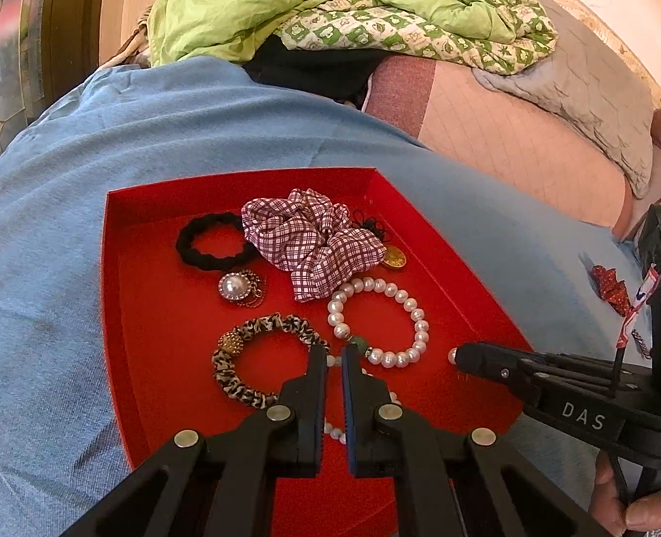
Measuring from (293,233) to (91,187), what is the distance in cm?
19.5

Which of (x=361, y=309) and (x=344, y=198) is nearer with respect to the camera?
(x=361, y=309)

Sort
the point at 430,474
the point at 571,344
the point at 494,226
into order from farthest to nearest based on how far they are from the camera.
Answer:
the point at 494,226 > the point at 571,344 > the point at 430,474

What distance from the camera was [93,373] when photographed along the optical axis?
117 mm

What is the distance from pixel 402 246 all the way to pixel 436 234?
0.118ft

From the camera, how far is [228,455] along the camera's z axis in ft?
0.20

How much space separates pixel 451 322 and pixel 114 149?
0.36 meters

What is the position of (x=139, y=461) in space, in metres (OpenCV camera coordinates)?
(-0.076, 0.076, 0.081)

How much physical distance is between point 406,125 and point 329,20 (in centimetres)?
25.3

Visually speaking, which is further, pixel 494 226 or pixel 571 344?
pixel 494 226

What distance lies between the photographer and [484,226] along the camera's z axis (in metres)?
0.34

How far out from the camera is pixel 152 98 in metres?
0.31

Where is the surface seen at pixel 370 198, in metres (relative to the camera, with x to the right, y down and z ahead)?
(0.040, -0.070, 0.289)

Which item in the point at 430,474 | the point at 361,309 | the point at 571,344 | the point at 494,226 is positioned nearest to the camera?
the point at 430,474

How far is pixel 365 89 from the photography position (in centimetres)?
51.4

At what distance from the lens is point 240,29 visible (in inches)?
14.70

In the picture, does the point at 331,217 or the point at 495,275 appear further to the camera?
the point at 495,275

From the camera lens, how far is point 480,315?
0.21 metres

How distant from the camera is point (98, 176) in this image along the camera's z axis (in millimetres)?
202

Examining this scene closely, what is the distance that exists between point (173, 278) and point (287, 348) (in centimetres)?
8.5

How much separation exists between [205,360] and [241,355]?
0.065 ft

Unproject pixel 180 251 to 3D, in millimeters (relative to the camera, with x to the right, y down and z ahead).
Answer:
(-97, -12, 176)

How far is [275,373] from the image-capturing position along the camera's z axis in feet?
0.49
